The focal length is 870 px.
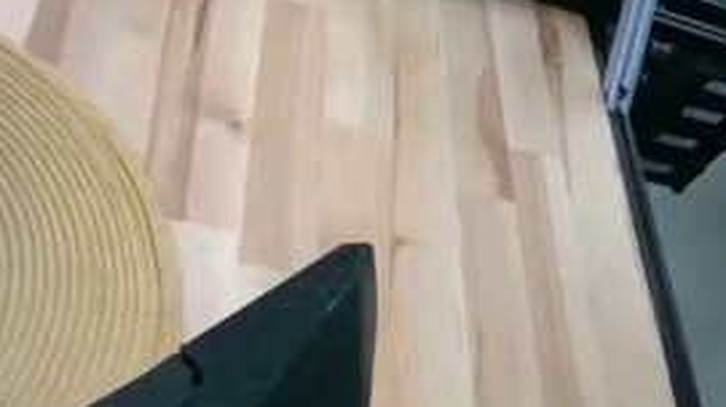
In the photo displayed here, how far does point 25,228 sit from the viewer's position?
1.506 ft

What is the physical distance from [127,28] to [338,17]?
14.6 cm

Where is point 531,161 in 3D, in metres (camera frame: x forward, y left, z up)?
(0.606, -0.120, 0.029)

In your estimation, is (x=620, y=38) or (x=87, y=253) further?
(x=620, y=38)

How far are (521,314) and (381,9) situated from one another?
25.4cm

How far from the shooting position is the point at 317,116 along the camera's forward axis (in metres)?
0.56

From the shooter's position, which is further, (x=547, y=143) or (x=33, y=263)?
(x=547, y=143)

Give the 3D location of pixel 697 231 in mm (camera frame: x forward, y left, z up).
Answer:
(1953, -783, -69)

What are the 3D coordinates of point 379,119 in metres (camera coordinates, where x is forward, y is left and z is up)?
(0.580, -0.012, 0.056)

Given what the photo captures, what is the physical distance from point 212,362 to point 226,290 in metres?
0.40

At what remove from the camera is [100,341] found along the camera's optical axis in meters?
0.44

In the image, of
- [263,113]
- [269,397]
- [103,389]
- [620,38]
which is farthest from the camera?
[620,38]

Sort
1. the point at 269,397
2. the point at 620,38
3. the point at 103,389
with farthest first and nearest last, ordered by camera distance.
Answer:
the point at 620,38
the point at 103,389
the point at 269,397

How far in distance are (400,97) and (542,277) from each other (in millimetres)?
157

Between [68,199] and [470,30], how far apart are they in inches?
12.81

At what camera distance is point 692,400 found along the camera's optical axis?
0.54 m

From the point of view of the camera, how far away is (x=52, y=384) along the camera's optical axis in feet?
1.38

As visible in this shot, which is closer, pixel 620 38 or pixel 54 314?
pixel 54 314

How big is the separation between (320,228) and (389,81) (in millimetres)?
138

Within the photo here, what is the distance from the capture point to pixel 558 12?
0.72 m

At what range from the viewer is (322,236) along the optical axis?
514 mm

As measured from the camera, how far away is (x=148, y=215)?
48.4 centimetres

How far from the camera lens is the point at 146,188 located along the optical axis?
19.39 inches
